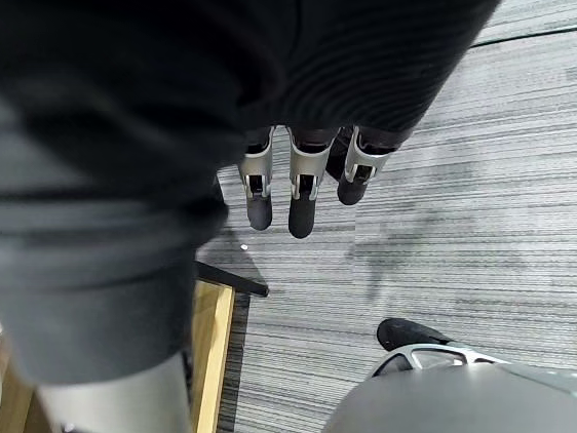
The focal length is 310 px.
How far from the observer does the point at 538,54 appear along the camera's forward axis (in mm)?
596

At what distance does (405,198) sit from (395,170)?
6.3 centimetres

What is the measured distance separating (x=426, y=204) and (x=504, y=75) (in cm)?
28.7

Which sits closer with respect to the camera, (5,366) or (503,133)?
(5,366)

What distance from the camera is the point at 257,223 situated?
173 millimetres

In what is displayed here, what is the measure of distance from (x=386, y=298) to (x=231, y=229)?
38.9 cm

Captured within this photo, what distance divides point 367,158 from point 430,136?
1.847 feet

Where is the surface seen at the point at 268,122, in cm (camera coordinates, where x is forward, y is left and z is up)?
(8.1, 0.5, 2.4)

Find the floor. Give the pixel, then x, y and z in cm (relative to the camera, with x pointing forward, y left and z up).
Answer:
(453,186), at (57.7, -30.0, 5.4)

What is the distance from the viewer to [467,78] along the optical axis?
0.637 meters

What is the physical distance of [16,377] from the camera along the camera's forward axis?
24.2 cm

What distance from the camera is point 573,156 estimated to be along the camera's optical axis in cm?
51.8

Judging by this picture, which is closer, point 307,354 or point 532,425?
point 532,425

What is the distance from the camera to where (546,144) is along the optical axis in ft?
1.772

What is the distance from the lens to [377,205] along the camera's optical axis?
0.622 m

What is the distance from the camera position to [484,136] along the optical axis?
58.6 centimetres

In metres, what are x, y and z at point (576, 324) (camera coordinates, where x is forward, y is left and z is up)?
(0.443, -0.417, -0.157)

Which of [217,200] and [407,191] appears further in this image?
[407,191]
